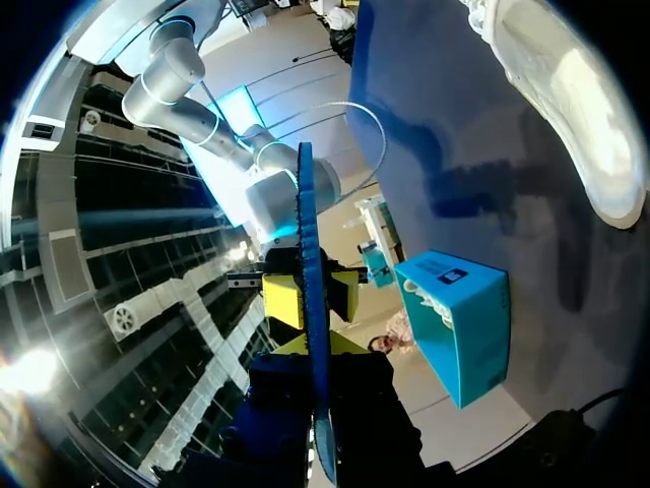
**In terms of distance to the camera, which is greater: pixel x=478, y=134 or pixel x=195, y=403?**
pixel x=195, y=403

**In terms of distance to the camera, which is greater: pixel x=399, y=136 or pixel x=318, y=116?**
pixel x=318, y=116

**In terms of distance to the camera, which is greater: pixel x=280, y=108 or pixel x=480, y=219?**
pixel x=280, y=108

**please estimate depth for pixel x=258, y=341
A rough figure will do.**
6.0 m

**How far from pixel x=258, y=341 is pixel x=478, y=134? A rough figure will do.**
6.9 m

